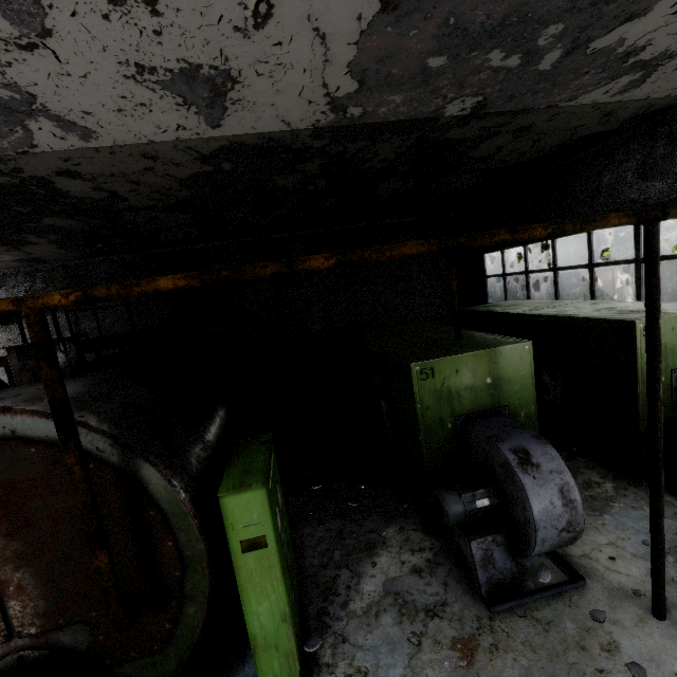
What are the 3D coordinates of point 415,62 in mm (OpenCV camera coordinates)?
(967, -3476, 4270)

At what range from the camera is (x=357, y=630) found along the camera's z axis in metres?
4.28

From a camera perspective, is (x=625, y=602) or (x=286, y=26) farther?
(x=625, y=602)

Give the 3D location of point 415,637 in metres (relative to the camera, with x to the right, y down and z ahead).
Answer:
(0.92, 3.59, 4.06)

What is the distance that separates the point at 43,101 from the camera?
3.92m

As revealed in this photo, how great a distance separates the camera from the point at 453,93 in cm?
514

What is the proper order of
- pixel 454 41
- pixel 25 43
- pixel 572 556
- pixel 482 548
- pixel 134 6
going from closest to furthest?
pixel 134 6 → pixel 25 43 → pixel 454 41 → pixel 482 548 → pixel 572 556

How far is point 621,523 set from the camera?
17.4ft

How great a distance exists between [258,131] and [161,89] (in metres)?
1.63

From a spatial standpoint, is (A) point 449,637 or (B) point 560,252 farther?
(B) point 560,252

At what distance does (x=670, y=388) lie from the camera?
5898 mm

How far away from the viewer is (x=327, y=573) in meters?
5.21

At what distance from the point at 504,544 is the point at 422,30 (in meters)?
6.32

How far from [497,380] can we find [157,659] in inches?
214

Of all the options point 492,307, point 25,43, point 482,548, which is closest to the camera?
point 25,43

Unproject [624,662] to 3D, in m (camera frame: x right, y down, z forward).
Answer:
(2.99, 3.38, 3.53)

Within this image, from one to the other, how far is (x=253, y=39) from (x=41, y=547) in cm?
532

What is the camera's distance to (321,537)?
6.00m

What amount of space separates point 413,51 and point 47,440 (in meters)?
5.67

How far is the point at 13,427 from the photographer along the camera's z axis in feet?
9.75

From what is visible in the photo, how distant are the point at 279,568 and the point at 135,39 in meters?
5.46

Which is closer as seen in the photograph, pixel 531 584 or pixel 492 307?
pixel 531 584

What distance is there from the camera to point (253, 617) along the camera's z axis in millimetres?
3555
